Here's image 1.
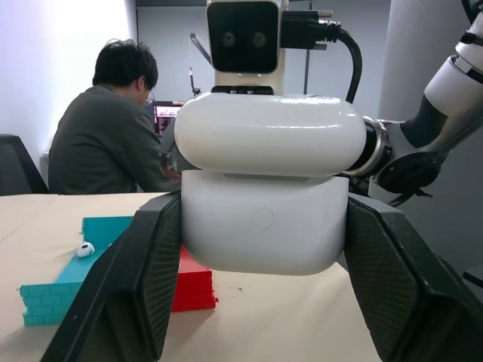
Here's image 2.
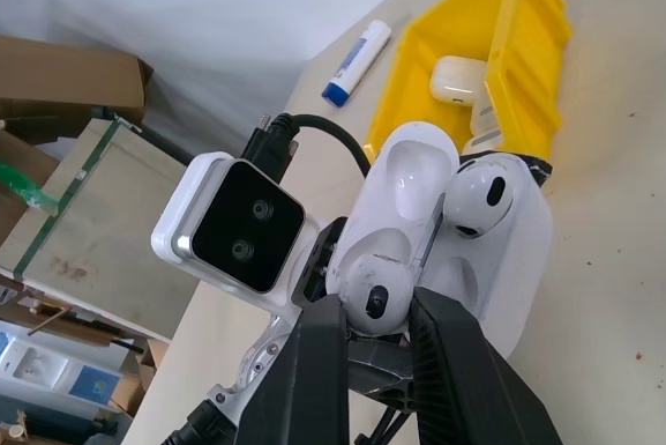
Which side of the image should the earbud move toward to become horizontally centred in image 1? right
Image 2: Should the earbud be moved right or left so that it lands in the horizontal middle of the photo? left
